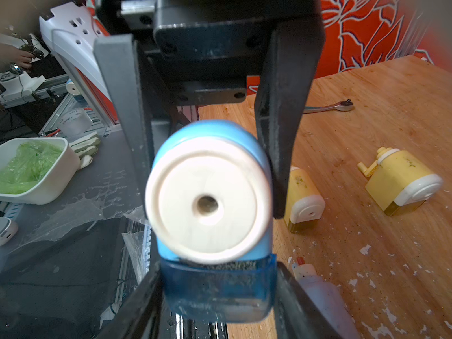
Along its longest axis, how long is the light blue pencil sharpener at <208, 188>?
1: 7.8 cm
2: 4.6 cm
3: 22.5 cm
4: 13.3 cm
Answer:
1
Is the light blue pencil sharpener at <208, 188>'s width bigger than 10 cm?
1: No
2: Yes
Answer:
1
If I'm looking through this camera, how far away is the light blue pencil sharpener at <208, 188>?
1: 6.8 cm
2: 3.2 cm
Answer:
1
